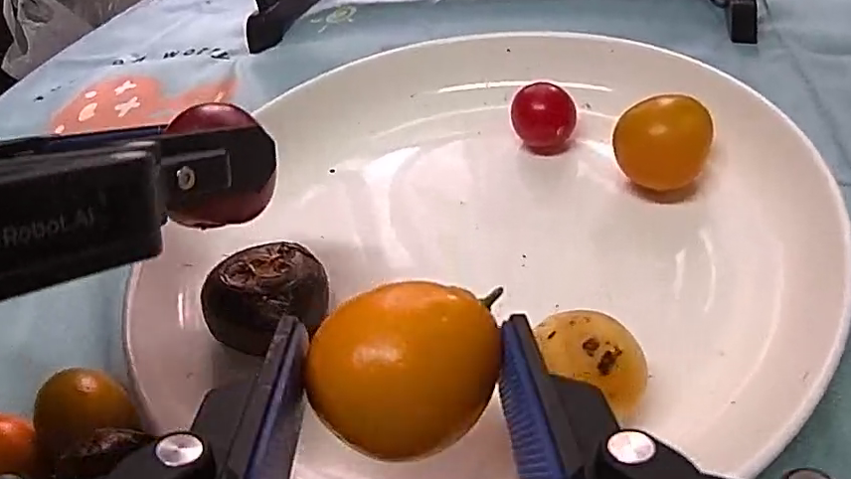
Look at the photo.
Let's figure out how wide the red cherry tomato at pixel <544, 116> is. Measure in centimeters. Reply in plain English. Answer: I'd say 2.9 centimetres.
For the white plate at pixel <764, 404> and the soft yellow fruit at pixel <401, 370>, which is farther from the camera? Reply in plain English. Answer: The white plate is deeper.
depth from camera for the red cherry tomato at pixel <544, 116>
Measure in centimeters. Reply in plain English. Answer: Looks like 25.5 centimetres.
